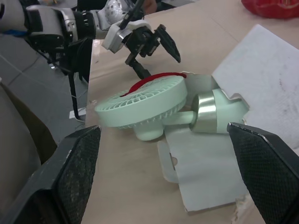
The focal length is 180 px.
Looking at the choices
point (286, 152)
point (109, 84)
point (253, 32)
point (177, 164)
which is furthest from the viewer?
point (109, 84)

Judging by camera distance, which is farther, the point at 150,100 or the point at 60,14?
the point at 60,14

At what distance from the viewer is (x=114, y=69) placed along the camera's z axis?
485 mm

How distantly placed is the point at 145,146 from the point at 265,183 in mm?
240

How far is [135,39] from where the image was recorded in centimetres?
33.8

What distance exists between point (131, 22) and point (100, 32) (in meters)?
0.100

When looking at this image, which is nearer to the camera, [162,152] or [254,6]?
[162,152]

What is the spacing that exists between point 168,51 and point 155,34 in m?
0.042

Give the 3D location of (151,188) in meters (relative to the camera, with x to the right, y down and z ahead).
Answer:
(0.003, 0.105, 0.252)

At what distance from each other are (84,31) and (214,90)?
284mm

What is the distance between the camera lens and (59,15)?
331 mm

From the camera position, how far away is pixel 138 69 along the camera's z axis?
369mm

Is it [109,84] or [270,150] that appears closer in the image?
[270,150]

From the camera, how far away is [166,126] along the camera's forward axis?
314 mm

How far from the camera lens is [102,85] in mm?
447

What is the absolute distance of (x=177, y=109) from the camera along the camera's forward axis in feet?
0.814

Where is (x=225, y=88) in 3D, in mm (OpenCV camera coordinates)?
(100, -33, 241)

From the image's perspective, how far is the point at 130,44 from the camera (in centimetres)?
34.7

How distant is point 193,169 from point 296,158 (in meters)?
0.205

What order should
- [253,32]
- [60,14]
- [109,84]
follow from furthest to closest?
[109,84] → [60,14] → [253,32]

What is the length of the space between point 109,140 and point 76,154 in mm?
265

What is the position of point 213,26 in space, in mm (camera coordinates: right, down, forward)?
(192, -259, 540)

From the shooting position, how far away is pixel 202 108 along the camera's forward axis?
25.1cm
